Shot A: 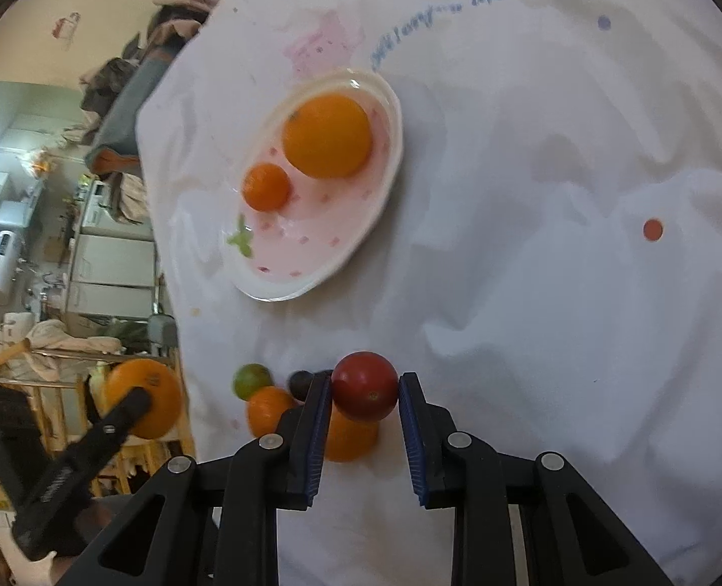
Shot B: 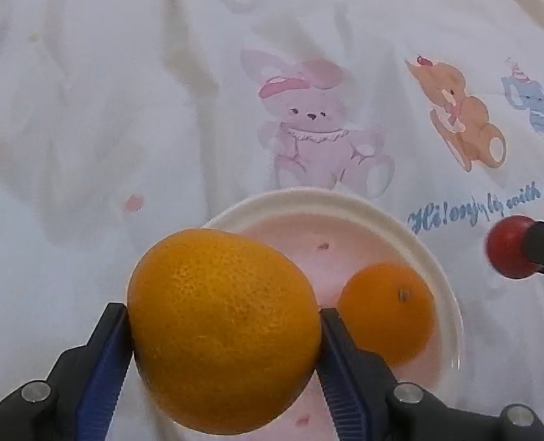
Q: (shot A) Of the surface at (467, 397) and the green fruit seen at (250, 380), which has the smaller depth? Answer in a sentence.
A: Comparing the surface at (467, 397) with the green fruit seen at (250, 380), the nearer to the camera is the surface at (467, 397).
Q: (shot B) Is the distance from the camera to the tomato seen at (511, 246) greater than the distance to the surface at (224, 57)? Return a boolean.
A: false
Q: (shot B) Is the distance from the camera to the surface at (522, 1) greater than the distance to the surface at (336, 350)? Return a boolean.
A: true
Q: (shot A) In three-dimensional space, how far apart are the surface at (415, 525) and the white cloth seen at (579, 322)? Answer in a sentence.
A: The surface at (415, 525) and the white cloth seen at (579, 322) are 0.128 meters apart.
